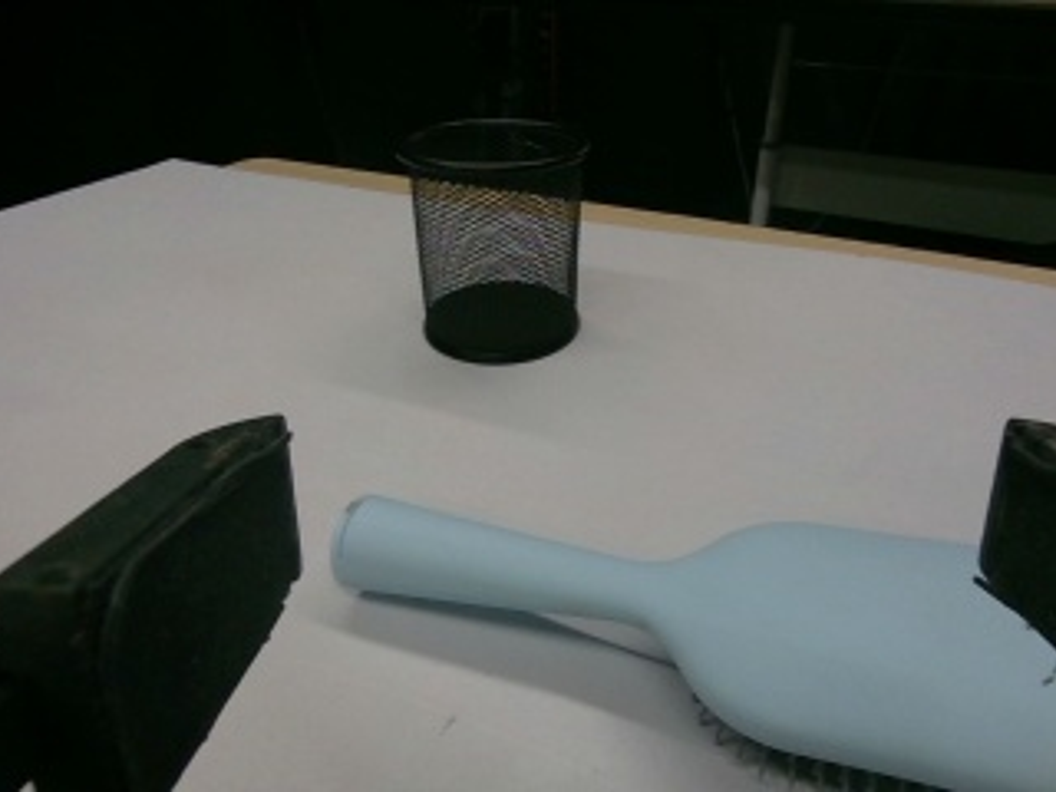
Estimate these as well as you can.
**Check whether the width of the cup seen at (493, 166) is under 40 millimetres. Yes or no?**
No

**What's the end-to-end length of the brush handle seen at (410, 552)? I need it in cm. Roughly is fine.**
10 centimetres or so.

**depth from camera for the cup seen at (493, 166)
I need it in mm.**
It's about 299 millimetres away.

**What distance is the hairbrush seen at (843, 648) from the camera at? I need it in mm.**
Its depth is about 167 millimetres.

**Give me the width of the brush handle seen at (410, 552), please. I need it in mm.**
21 millimetres, roughly.

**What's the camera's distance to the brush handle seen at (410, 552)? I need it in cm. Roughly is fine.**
It's 21 centimetres away.

